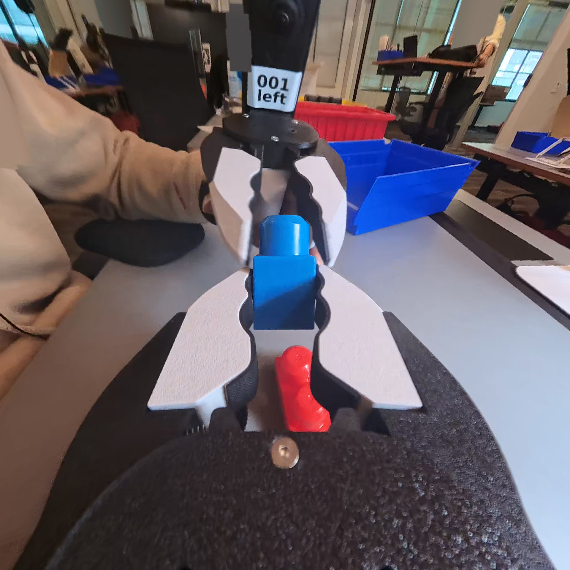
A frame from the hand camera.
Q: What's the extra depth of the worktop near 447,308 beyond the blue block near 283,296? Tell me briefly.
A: Around 0.18 m deeper.
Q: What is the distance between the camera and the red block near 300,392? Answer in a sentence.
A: I'd estimate 0.16 m.
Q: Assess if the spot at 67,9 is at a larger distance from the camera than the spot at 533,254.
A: Yes.
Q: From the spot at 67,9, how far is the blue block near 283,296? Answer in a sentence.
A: That's roughly 7.12 m.
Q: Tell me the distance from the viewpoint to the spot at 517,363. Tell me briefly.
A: Roughly 0.24 m from the viewpoint.
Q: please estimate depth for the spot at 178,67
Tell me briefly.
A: Close to 1.09 m.
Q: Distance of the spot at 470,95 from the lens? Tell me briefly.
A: Depth: 2.67 m.
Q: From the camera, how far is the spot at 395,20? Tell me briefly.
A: Looks like 4.65 m.
